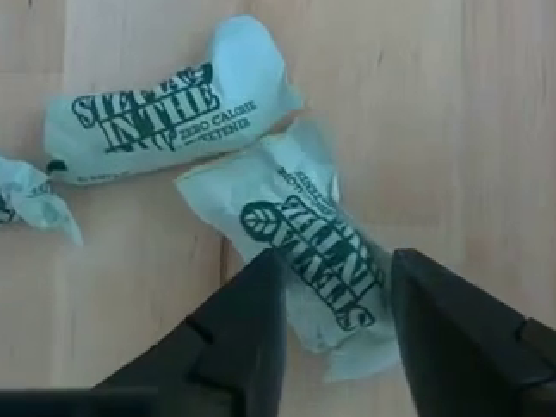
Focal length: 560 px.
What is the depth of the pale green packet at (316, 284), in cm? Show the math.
True size ~ 5.1 cm
Edge pixels: (244, 151), (366, 375)
Size in the image = sqrt((366 - 244)**2 + (375 - 151)**2) = 255 px
Depth = focal length * true size / size in the image = 560 * 5.1 / 255 = 11.2 cm
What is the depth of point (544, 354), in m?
0.06
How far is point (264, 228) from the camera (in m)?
0.11
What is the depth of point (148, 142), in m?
0.11
